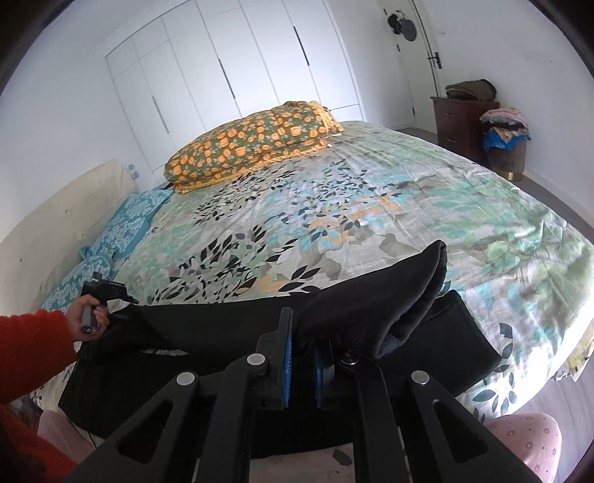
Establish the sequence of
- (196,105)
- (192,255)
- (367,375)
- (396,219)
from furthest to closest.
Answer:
(196,105) → (192,255) → (396,219) → (367,375)

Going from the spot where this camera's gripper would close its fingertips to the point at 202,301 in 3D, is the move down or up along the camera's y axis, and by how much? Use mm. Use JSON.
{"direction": "down", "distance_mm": 61}

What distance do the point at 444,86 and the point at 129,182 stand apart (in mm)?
3112

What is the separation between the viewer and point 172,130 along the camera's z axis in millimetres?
1812

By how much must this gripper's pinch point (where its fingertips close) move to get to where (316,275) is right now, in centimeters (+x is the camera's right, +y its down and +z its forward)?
(2.7, -0.2, 26.6)

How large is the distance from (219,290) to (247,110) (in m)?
2.055

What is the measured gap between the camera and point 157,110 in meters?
1.634

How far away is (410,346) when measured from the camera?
22.9cm

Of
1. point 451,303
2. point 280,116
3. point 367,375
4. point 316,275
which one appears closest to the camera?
point 367,375

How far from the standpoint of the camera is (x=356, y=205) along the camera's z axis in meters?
0.525

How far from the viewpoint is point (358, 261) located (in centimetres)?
38.8

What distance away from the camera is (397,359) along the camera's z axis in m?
0.224

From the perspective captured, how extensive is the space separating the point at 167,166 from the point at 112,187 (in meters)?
0.678

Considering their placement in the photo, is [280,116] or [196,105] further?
[196,105]

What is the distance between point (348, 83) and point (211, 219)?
6.613 ft

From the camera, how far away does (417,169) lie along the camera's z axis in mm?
564

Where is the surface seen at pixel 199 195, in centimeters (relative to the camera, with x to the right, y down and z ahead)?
(-55.4, -33.1, 113.5)

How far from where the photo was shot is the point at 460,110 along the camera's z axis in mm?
1096

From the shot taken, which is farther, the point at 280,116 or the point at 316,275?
the point at 280,116

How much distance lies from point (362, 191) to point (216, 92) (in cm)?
202.3

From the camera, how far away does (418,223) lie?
40.6 cm

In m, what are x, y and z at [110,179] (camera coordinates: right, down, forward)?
(-1.383, -0.555, 1.169)

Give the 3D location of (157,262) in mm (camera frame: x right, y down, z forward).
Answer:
(-494, 22, 679)

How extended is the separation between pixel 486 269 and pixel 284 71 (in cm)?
227.5

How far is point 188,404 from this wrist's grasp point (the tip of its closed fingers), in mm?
85

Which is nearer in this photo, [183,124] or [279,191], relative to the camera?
[279,191]

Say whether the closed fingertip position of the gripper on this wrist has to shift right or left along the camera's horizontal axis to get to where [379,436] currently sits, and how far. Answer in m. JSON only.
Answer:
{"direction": "right", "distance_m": 0.019}
